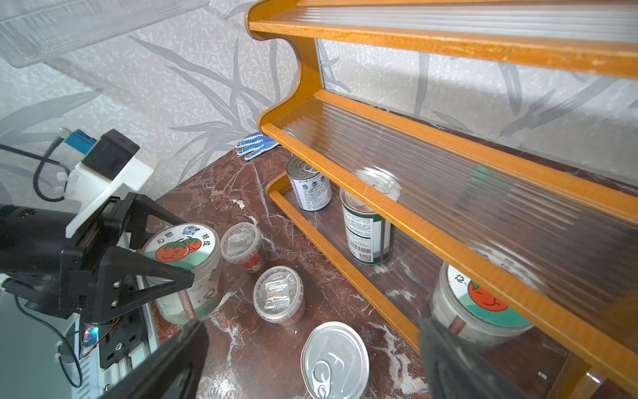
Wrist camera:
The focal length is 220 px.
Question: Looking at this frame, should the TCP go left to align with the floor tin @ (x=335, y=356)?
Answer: No.

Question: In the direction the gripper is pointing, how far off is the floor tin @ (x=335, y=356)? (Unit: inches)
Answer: 3.6 inches.

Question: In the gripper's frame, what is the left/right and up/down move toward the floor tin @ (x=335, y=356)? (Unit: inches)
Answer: Right 1.0 inches, then down 6.7 inches.

